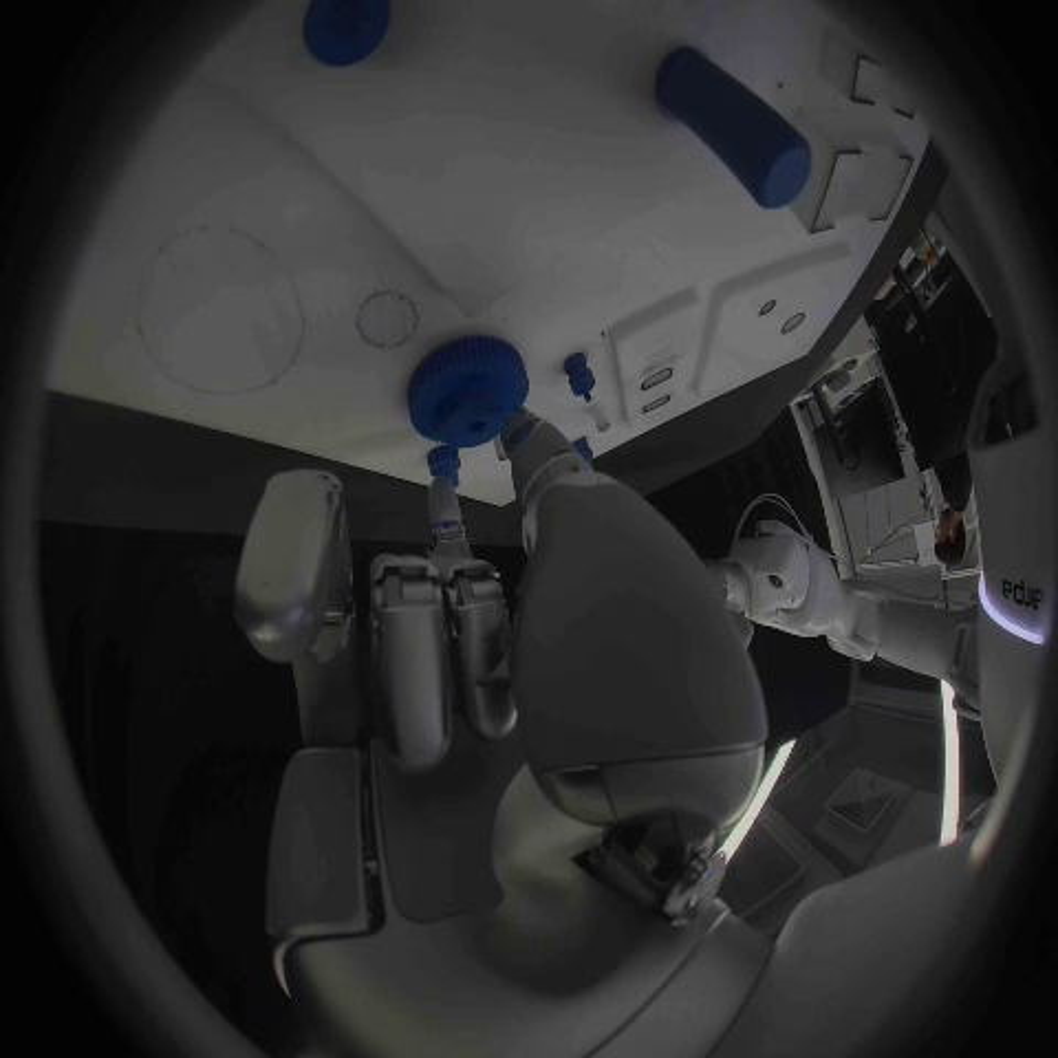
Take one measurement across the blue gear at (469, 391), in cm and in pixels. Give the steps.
True size ≈ 5.4 cm
Edge pixels: (411, 411), (526, 373)
Size in pixels = √((526 − 411)² + (411 − 373)²) = 121 px
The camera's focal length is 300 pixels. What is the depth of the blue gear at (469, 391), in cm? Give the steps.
Depth = focal length × true size ÷ size in pixels = 300 × 5.4 ÷ 121 = 13.4 cm
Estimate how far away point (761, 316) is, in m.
0.14
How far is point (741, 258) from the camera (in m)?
0.10
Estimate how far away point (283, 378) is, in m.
0.09
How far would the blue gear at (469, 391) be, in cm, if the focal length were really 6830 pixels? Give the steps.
Depth = focal length × true size ÷ size in pixels = 6830 × 5.4 ÷ 121 = 304.8 cm
